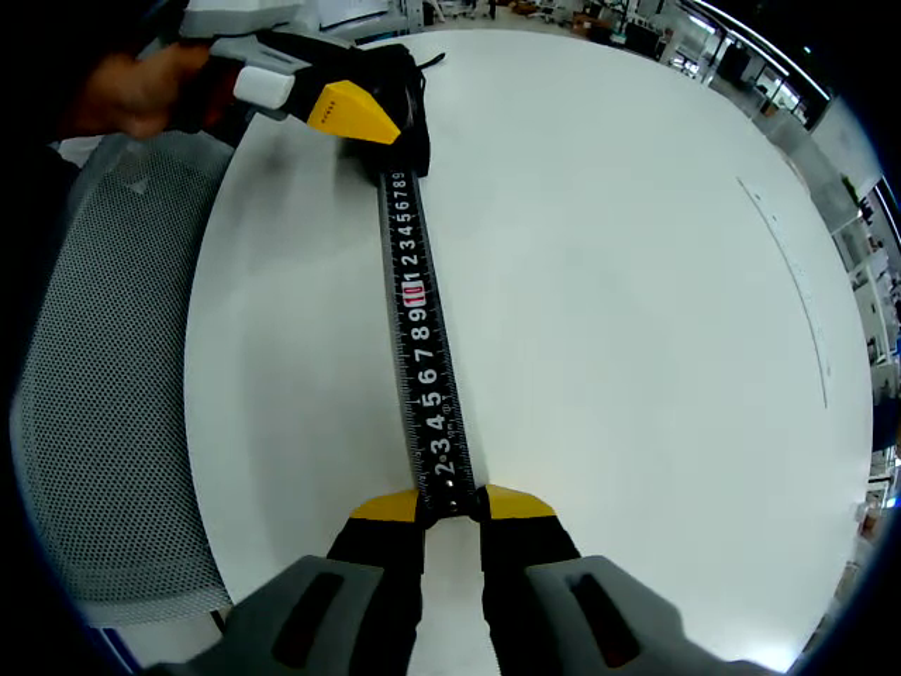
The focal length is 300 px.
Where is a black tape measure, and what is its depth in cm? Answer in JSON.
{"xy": [427, 386], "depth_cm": 12.2}
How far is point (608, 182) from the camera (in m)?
0.174
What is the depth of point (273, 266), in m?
0.160
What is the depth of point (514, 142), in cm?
18.4
